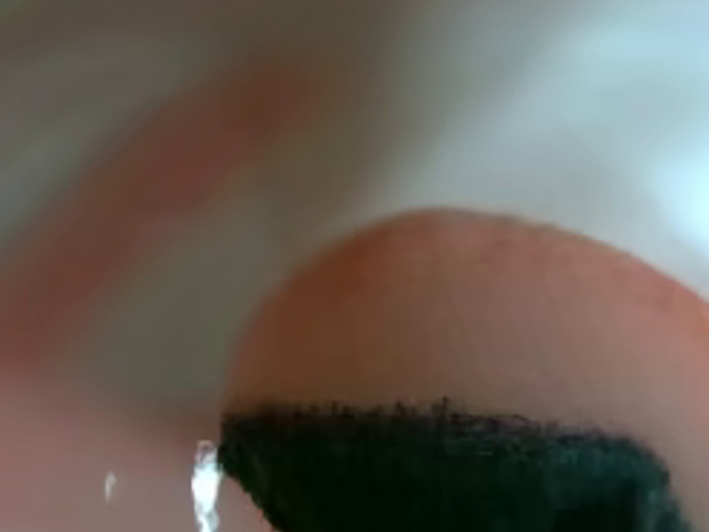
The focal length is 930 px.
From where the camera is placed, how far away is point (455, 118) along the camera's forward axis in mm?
84

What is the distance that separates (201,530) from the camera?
0.106 m

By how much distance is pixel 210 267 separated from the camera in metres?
0.093

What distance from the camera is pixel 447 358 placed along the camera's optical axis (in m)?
0.092

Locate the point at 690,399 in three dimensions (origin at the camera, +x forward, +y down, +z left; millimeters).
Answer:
(92, 14, -34)

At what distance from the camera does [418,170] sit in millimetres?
87

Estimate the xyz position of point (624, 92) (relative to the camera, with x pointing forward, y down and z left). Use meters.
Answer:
(0.081, -0.016, -0.024)

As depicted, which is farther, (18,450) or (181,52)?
(18,450)

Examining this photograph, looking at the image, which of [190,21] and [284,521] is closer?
[190,21]

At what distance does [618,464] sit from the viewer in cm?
9.3

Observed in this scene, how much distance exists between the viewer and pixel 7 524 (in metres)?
0.106

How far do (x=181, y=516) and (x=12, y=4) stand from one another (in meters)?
0.057

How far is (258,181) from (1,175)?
23mm

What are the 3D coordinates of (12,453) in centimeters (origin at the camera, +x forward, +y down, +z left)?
(10.3, 2.0, 3.6)

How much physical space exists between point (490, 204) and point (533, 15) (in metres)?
0.018

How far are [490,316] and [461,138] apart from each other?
1.7cm

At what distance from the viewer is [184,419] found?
0.102m

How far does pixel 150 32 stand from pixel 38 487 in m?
0.053

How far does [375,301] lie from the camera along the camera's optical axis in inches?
3.59
